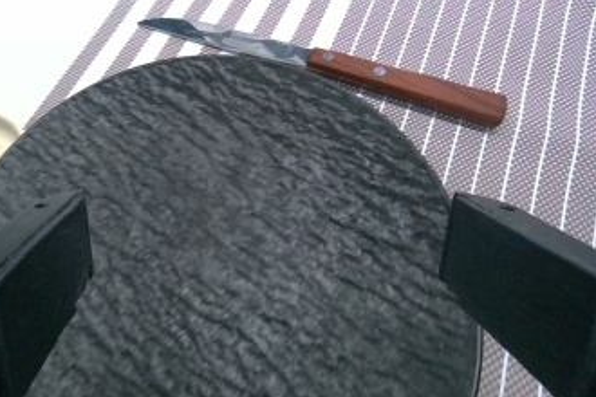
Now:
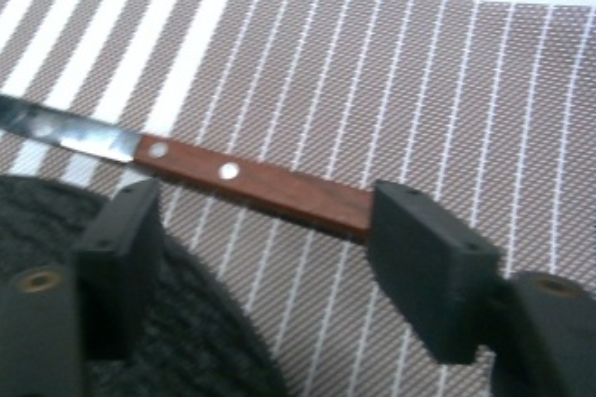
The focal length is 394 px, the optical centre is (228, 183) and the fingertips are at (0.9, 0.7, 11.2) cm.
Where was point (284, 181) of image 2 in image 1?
[418, 79]
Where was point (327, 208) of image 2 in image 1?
[450, 96]
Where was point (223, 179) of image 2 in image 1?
[375, 76]
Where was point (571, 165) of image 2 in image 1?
out of view
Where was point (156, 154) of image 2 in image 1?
[327, 59]
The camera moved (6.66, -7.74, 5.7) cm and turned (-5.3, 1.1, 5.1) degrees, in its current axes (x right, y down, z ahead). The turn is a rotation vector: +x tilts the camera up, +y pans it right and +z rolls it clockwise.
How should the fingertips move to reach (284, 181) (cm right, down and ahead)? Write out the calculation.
Match in image 1: (418, 79)
Lens distortion: small
Corrected for the turn = (418, 79) rotated by (5.3, -1.1, -5.1) degrees = (403, 23)
Disparity in y = 23 - 181 = -158 px
Pixels from centre = 23 - 183 = -160 px
Depth = (focal length * move down - pixels from centre * move ahead) / disparity = (394 * (-7.74) - (-160) * 5.7) / (-158) = (-3049.56 - (-912)) / (-158) = -2137.56 / (-158) = 13.5 cm
Right of the camera = (x - centre x) * depth / focal length = (284 - 228) * 13.5 / 394 = 1.9 cm
Down from the camera = (y - centre y) * depth / focal length = (181 - 183) * 13.5 / 394 = -0.1 cm
From the fingertips = (right, down, depth) - fingertips = (1.9, -0.1, 13.5) - (0.9, 0.7, 11.2) = (1.0, -0.8, 2.3) cm
Is that point where the fingertips would close? no
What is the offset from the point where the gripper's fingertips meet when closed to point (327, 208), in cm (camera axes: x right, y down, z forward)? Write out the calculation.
Match in image 1: (450, 96)
Lens distortion: small
Corrected for the turn = (450, 96) rotated by (5.3, -1.1, -5.1) degrees = (436, 38)
Disparity in y = 38 - 208 = -170 px
Pixels from centre = 38 - 183 = -145 px
Depth = (focal length * move down - pixels from centre * move ahead) / disparity = (394 * (-7.74) - (-145) * 5.7) / (-170) = (-3049.56 - (-826.5)) / (-170) = -2223.06 / (-170) = 13.1 cm
Right of the camera = (x - centre x) * depth / focal length = (327 - 228) * 13.1 / 394 = 3.3 cm
Down from the camera = (y - centre y) * depth / focal length = (208 - 183) * 13.1 / 394 = 0.8 cm
From the fingertips = (right, down, depth) - fingertips = (3.3, 0.8, 13.1) - (0.9, 0.7, 11.2) = (2.4, 0.1, 1.9) cm
Is that point where the fingertips would close? no
